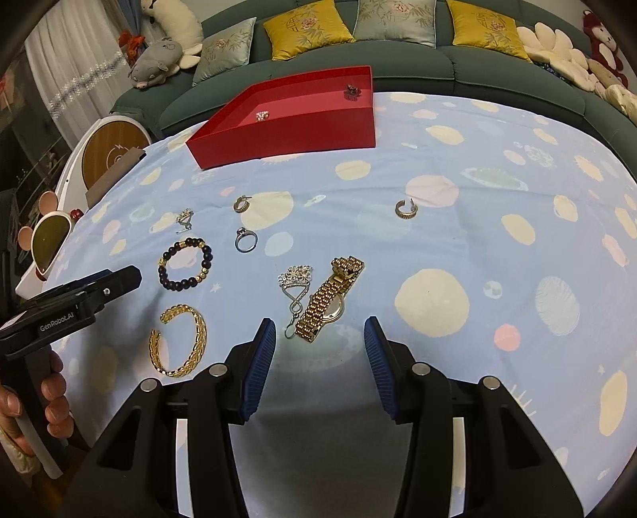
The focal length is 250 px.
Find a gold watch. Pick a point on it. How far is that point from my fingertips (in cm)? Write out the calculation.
Where the fingertips would meet: pixel (320, 326), depth ≈ 12.9 cm
Gold watch: pixel (348, 270), depth ≈ 16.0 cm
Ahead = object depth - fingertip depth = 16.0 - 12.9 = 3.1 cm
Right of the fingertips ≈ 1.8 cm
Down from the fingertips ≈ -2.8 cm
Straight-line distance = √(ahead² + right² + down²) = √(3.1² + 1.8² + (-2.8)²) = 4.5 cm
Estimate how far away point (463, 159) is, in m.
0.20
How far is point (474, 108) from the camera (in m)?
0.27
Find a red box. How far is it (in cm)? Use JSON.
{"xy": [239, 135], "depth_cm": 24.8}
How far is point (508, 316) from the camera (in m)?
0.12
